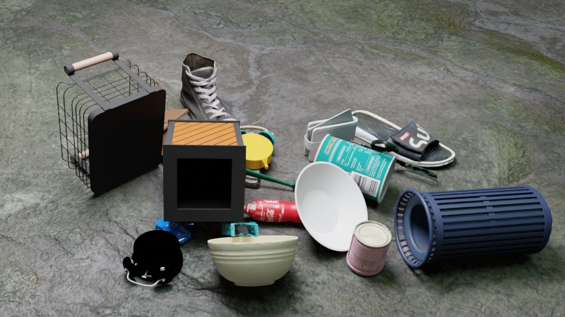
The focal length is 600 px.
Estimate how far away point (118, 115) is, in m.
1.092
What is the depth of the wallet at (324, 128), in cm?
128.8
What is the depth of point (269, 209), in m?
1.113
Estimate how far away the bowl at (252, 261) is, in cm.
98.9
